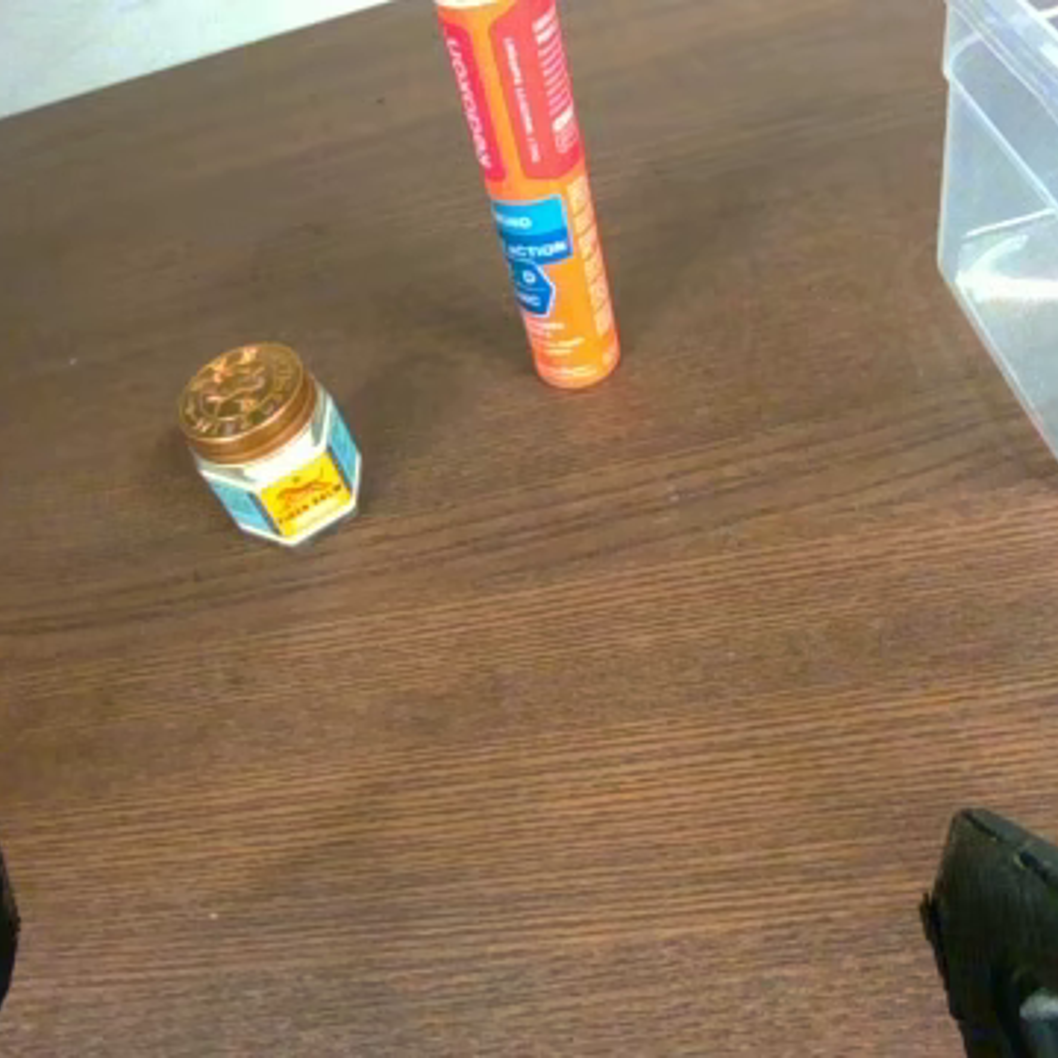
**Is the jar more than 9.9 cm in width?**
no

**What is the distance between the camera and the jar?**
Maybe 26.3 cm.

